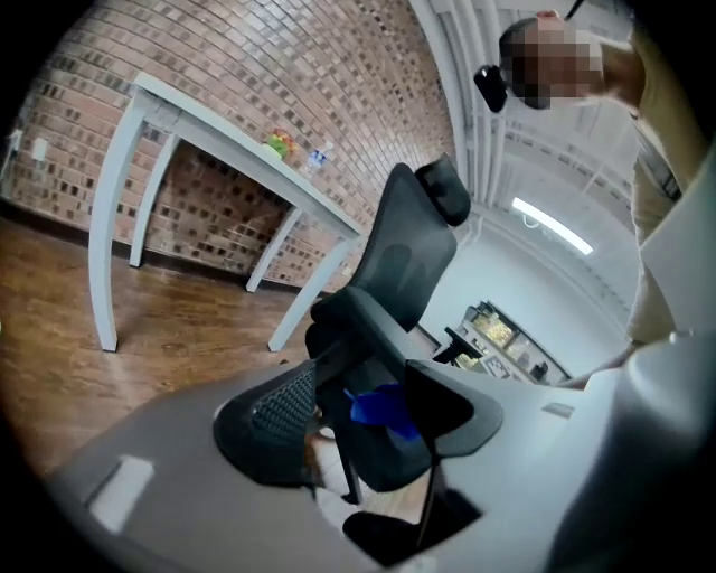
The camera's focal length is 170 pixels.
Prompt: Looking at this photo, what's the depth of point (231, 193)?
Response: Somewhere near 0.70 metres.

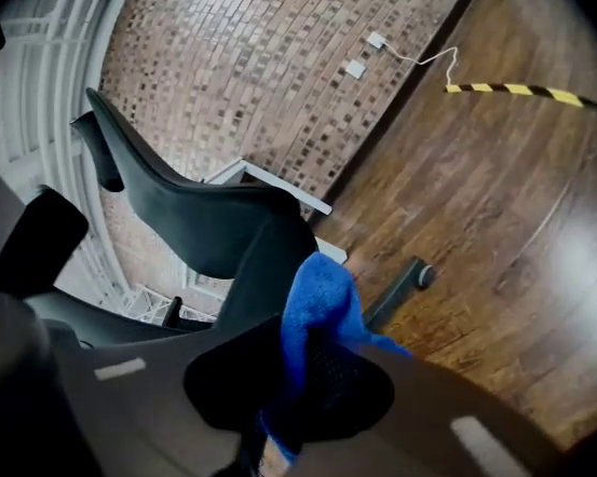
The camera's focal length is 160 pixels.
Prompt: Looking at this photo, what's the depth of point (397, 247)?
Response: Somewhere near 0.54 metres.

